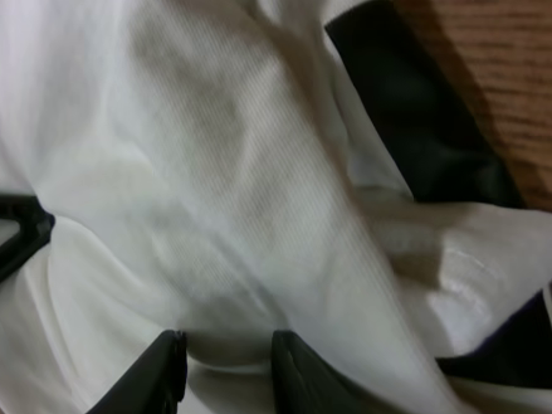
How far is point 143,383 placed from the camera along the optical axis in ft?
0.210

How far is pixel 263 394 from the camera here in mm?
109

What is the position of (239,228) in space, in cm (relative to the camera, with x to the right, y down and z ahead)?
(-0.9, 0.5, 9.5)

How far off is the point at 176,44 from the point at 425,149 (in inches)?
2.43

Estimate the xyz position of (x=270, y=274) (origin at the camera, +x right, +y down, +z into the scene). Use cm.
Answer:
(-0.1, 1.6, 9.6)

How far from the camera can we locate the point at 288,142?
9.1 centimetres

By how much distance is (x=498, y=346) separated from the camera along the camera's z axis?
0.090m

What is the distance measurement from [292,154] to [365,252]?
0.085ft

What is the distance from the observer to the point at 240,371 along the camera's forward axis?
110mm

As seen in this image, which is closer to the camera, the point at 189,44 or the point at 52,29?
the point at 189,44

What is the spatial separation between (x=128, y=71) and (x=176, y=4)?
20mm

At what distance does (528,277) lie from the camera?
84 millimetres

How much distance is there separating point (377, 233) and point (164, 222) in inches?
2.17

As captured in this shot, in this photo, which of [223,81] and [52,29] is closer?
[223,81]

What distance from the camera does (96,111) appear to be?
11.7 centimetres

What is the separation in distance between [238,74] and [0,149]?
11.3 cm

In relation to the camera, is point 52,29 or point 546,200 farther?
point 52,29

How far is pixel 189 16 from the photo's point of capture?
94mm

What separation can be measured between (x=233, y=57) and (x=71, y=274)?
0.101 metres

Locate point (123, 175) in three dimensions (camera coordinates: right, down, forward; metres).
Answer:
(-0.044, -0.009, 0.115)

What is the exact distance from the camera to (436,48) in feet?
0.314
